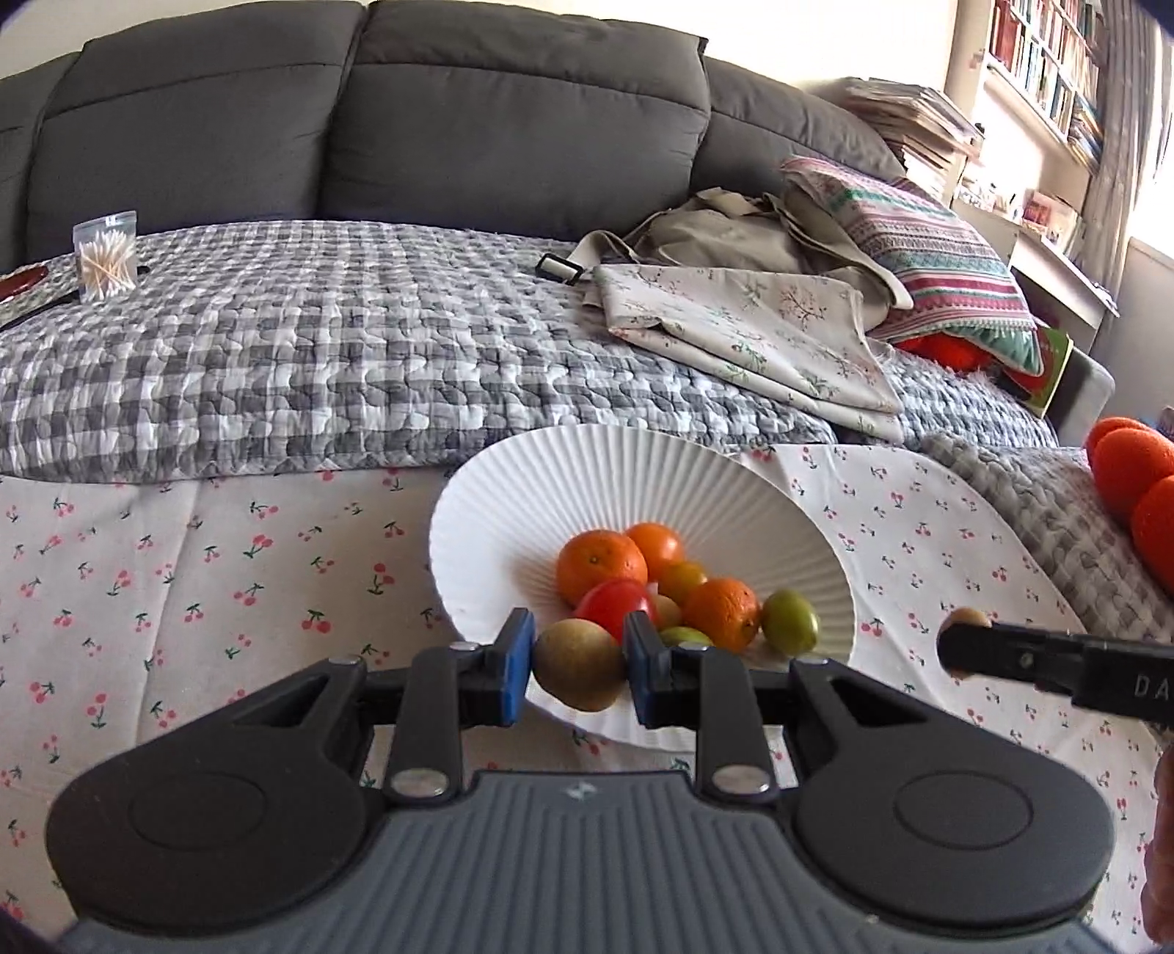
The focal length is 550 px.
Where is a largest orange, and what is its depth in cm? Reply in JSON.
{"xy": [593, 558], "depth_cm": 24.8}
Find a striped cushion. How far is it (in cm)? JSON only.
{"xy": [963, 293], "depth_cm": 54.5}
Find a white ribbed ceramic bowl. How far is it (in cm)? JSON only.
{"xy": [503, 521], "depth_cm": 27.6}
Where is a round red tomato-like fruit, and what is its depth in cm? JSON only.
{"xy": [605, 604], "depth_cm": 21.7}
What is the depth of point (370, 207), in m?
0.667
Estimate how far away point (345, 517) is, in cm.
28.9
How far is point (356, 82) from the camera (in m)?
0.605
